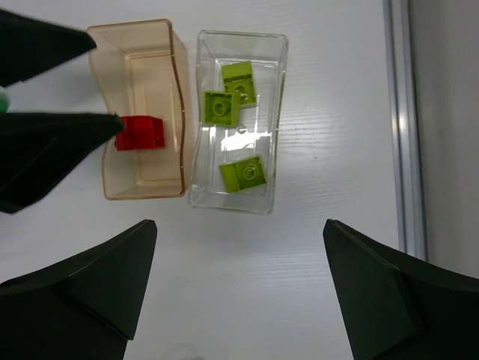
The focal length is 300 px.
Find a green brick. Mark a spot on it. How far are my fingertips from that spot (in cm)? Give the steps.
Where the fingertips would meet: at (239, 226), depth ≈ 14.9 cm
Green brick: at (245, 174), depth ≈ 31.4 cm
Forward = object depth - fingertip depth = 31.4 - 14.9 = 16.5 cm
Right of the fingertips ≈ 0.3 cm
Down from the fingertips ≈ -3.1 cm
Distance = sqrt(forward^2 + right^2 + down^2) = sqrt(16.5^2 + 0.3^2 + (-3.1)^2) = 16.8 cm
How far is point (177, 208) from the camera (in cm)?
34.7
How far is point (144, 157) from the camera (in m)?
0.342
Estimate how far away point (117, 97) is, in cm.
31.5
